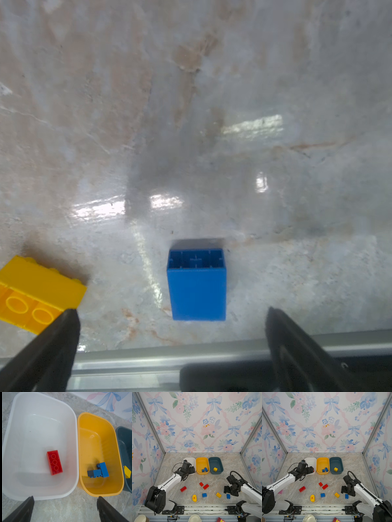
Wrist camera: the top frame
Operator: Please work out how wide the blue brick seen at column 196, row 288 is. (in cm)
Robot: 3 cm
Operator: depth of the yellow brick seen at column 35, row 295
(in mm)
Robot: 124 mm
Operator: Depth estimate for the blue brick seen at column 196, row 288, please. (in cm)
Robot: 12 cm
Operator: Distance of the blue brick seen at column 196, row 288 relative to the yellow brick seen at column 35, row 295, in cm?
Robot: 9 cm
